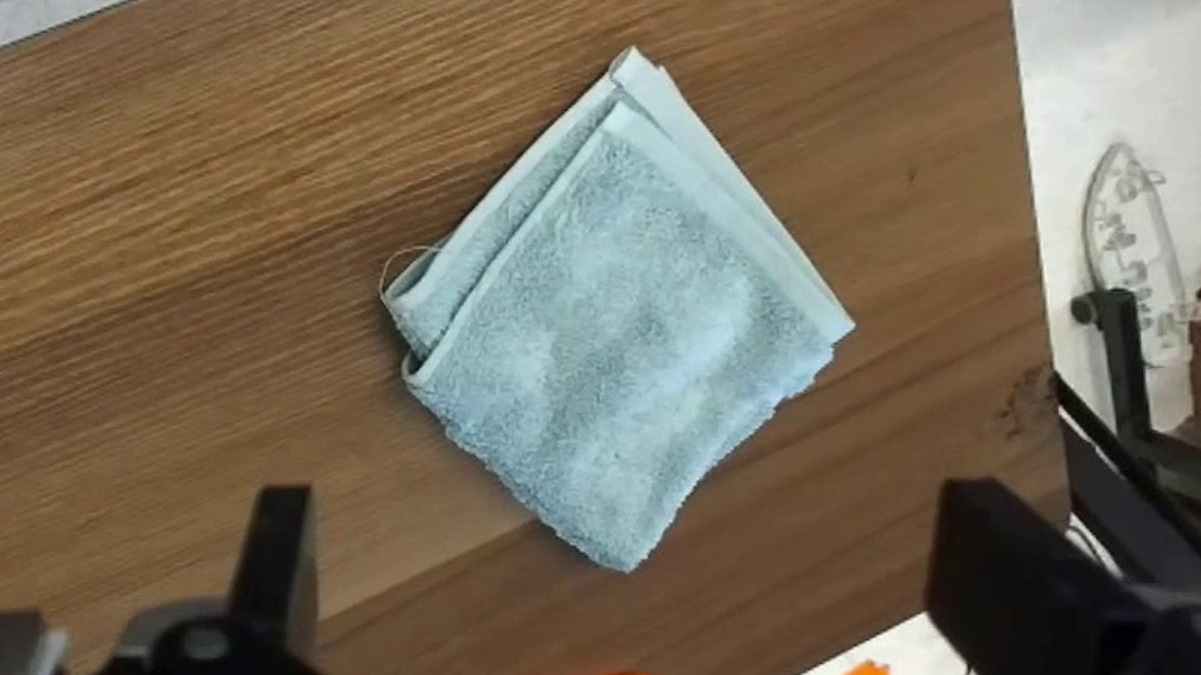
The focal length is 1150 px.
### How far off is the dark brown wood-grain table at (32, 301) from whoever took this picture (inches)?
18.3in.

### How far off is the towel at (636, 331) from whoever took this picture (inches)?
21.0in.

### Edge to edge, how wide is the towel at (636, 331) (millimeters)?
177mm.

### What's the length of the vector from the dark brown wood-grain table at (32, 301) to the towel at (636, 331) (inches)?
10.4in.

